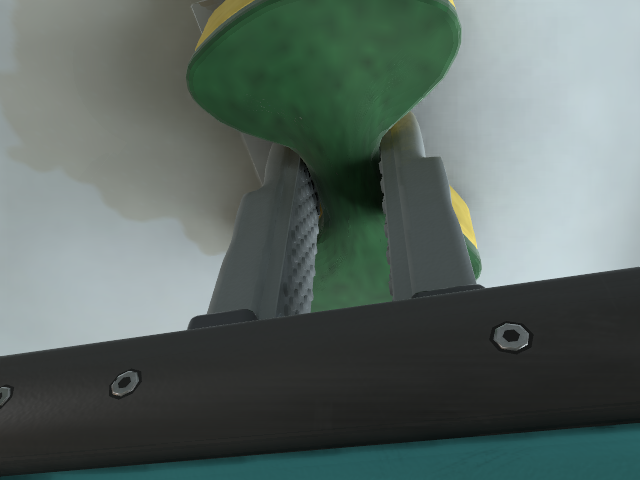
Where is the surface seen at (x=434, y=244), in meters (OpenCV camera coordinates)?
(0.021, 0.001, 0.092)

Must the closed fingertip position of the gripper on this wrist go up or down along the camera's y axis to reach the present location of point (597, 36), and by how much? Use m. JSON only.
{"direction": "up", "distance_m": 0.028}

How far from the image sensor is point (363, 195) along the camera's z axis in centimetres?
13.0

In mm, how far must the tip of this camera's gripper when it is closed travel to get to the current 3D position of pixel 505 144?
50

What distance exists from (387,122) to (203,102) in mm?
43

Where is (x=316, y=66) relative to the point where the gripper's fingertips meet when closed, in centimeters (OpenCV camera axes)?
(-0.9, -1.1, -4.2)

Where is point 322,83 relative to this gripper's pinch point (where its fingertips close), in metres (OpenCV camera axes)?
(-0.008, -0.008, -0.039)

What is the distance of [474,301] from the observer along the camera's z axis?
2.51 inches

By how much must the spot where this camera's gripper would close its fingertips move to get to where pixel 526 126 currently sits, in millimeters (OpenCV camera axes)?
(54, -8, 1)

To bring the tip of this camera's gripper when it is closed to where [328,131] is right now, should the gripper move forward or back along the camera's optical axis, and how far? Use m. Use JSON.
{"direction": "back", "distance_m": 0.032}

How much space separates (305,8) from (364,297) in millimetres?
86

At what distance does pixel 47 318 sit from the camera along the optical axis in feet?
0.709

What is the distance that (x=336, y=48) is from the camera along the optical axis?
0.106 m

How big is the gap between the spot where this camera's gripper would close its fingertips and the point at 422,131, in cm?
2.4

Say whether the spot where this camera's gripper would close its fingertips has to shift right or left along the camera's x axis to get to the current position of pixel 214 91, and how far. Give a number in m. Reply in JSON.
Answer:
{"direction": "left", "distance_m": 0.032}

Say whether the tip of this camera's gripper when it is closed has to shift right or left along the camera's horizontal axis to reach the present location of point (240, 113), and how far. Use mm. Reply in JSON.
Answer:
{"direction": "left", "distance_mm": 27}

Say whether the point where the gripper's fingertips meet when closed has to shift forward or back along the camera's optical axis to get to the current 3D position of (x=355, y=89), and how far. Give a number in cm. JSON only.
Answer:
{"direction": "back", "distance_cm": 3.9}

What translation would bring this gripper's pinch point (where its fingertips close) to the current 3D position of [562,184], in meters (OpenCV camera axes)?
(0.071, 0.009, 0.013)

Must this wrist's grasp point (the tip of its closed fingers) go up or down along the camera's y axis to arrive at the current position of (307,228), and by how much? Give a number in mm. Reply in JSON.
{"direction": "down", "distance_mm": 24}

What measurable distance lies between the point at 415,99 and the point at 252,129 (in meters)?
0.039
